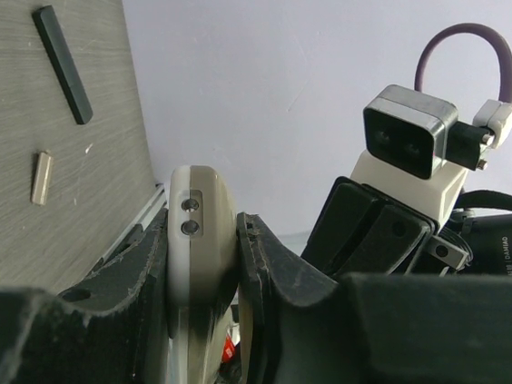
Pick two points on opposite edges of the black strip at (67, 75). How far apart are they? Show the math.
Physical size ~ 15.0 cm
Opposite edges: (41, 8), (86, 123)
Size in the image = sqrt((86 - 41)**2 + (123 - 8)**2) = 123 px
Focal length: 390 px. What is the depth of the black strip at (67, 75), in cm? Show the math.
Depth = focal length * physical size / size in the image = 390 * 15.0 / 123 = 47.6 cm
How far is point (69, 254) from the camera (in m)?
0.472
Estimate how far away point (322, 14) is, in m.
0.784
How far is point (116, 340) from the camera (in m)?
0.053
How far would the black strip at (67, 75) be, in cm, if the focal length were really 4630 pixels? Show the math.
Depth = focal length * physical size / size in the image = 4630 * 15.0 / 123 = 564.6 cm
